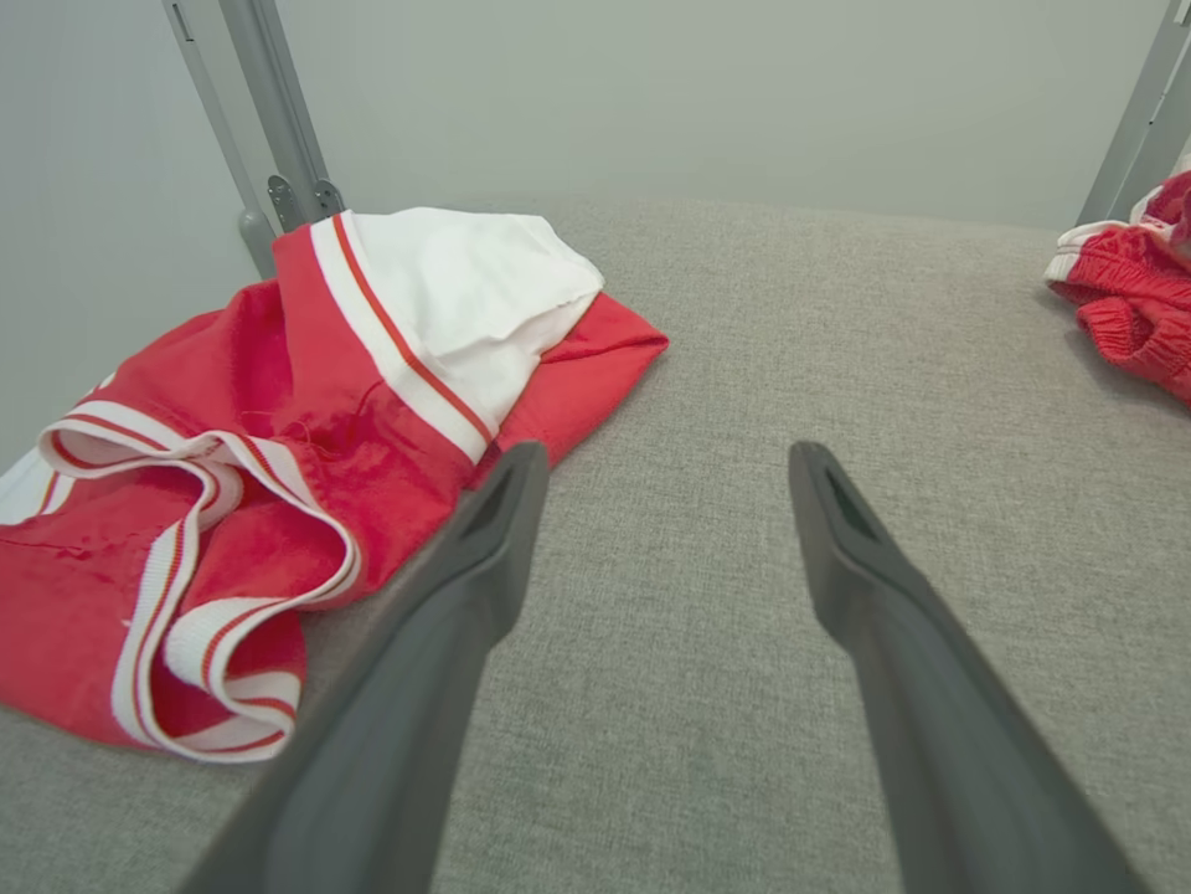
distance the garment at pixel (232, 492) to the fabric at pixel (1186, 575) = 306 mm
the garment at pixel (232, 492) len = 253 mm
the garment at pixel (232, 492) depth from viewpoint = 184 mm
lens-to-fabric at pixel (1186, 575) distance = 193 mm
